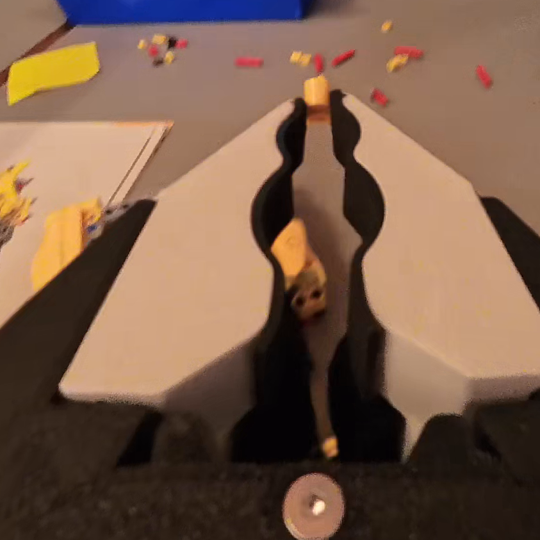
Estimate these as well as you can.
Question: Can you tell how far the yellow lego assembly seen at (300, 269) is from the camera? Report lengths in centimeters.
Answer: about 21.8 centimeters

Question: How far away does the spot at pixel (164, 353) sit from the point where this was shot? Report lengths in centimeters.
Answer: about 7.4 centimeters

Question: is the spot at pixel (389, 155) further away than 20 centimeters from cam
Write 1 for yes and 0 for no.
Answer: 0

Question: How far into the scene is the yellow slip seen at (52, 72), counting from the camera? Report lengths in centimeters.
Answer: about 47.0 centimeters

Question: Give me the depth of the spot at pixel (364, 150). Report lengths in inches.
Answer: about 4.1 inches

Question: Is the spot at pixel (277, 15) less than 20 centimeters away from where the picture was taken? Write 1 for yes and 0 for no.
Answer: 0

